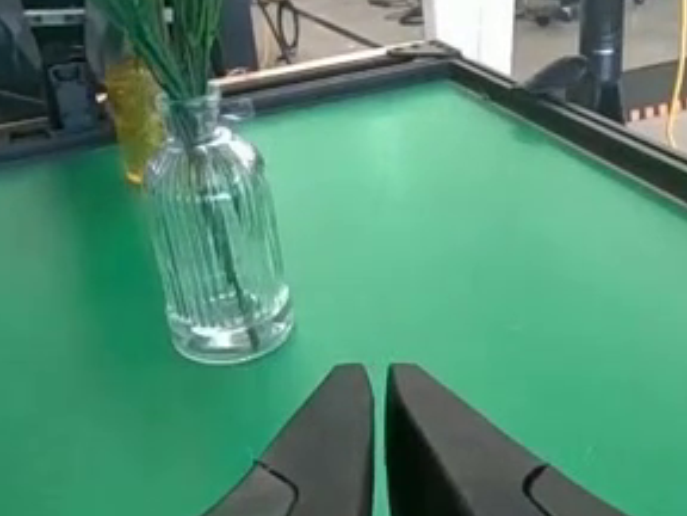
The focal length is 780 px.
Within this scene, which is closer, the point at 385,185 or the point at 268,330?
the point at 268,330

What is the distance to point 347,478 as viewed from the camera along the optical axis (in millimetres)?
72

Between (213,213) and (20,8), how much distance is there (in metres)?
0.245

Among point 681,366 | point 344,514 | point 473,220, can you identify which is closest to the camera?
point 344,514

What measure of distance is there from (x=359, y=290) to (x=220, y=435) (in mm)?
134

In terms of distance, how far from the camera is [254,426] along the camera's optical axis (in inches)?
13.39

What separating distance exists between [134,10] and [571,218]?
302 mm

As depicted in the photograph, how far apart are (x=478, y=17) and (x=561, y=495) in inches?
155.27

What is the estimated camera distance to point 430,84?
783mm

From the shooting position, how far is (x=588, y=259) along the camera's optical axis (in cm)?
44.7

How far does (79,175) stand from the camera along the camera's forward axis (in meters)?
0.645

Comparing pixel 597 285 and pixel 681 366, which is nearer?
pixel 681 366

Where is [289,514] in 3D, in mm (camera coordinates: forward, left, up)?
(65, 5, -22)

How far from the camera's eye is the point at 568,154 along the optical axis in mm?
587

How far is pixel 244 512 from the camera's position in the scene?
0.065m

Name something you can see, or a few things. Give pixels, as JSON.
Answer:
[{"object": "ribbed clear vase", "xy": [220, 247]}]

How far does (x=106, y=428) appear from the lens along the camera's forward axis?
1.132 ft

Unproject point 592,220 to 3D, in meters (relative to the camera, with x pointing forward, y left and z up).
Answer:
(0.488, -0.154, 0.023)
